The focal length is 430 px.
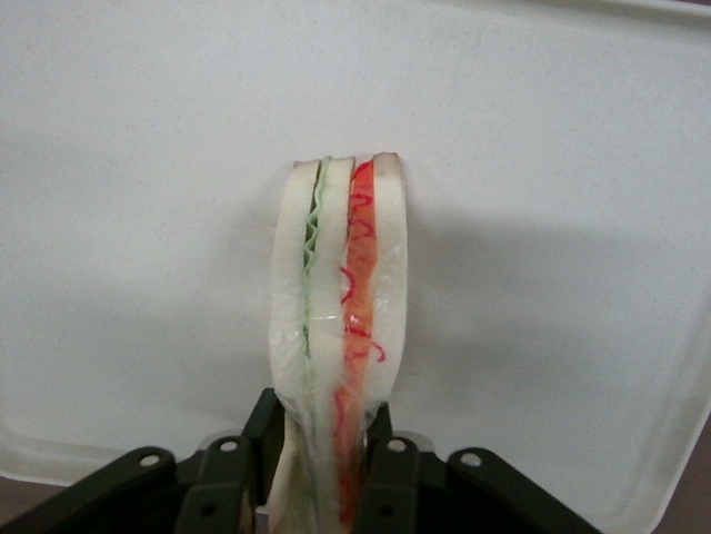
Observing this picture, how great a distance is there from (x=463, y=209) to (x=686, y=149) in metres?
0.096

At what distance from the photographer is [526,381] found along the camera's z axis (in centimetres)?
21.8

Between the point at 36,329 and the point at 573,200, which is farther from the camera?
the point at 36,329

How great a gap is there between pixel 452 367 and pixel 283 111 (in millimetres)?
145

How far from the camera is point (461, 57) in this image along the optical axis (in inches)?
6.87

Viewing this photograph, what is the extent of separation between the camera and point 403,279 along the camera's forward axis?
0.480 ft

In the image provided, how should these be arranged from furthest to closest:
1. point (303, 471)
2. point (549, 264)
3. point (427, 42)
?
point (549, 264) > point (427, 42) > point (303, 471)

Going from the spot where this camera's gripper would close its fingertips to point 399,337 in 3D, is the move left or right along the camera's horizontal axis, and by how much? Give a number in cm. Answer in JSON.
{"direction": "right", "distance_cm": 2.5}

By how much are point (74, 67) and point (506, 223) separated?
19.7 centimetres

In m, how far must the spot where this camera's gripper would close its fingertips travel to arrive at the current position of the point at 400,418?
0.076

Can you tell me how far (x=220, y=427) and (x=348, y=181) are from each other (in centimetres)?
15.3

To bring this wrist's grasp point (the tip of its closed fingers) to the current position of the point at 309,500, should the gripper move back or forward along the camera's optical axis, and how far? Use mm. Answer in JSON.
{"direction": "back", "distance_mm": 25}

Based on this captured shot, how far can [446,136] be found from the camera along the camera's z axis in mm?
184

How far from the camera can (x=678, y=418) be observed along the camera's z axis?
0.221m

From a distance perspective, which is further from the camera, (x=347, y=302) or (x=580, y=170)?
(x=580, y=170)

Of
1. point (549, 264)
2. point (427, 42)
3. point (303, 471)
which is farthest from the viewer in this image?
point (549, 264)

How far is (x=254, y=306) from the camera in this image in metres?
0.210

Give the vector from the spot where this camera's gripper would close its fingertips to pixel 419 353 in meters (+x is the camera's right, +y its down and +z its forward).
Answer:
(0.042, -0.012, 0.052)

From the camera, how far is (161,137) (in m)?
0.188

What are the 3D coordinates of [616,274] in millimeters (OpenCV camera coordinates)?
(120, 1, 199)

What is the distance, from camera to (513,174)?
0.188 meters

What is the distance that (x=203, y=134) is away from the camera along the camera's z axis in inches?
7.35

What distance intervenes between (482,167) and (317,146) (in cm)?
7.3

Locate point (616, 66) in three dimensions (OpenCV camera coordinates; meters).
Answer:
(0.104, -0.084, 0.173)

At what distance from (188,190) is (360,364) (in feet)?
0.384

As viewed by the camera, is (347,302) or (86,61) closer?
(347,302)

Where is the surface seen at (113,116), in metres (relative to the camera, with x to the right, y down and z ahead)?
(-0.106, -0.068, 0.185)
